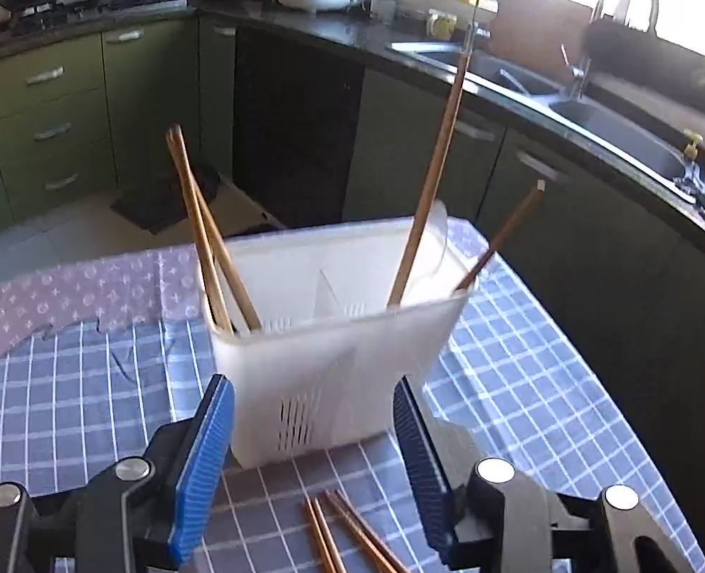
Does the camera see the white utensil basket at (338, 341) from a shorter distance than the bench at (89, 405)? yes
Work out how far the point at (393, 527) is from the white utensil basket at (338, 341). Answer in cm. 16.3 centimetres
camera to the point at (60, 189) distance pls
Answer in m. 1.421 metres
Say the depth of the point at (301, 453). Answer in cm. 30.3 centimetres
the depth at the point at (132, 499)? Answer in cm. 6.8 centimetres
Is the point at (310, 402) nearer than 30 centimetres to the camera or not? yes
